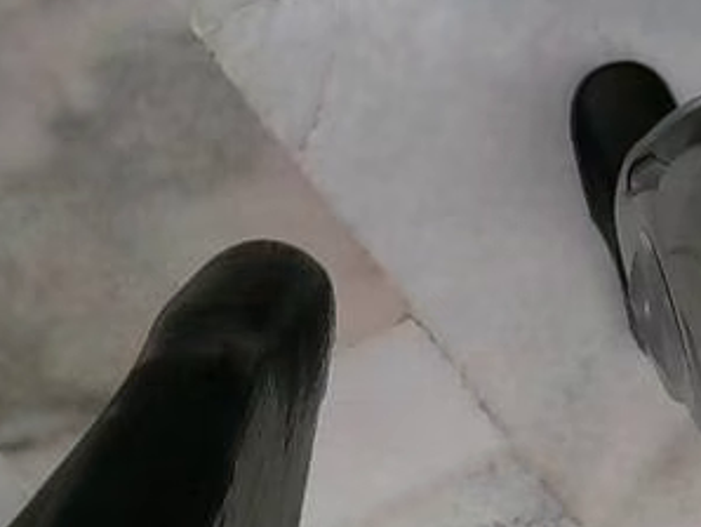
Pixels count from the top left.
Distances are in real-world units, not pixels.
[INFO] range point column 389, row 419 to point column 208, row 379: 596 millimeters.
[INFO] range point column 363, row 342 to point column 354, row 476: 98 millimeters.
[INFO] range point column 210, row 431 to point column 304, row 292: 28 millimeters.
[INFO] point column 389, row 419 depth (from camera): 659 millimeters.
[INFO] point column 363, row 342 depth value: 651 millimeters.
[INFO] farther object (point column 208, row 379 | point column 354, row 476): Point column 354, row 476.
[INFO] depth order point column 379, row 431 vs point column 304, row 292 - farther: Point column 379, row 431.
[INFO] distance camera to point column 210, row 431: 67 millimeters.
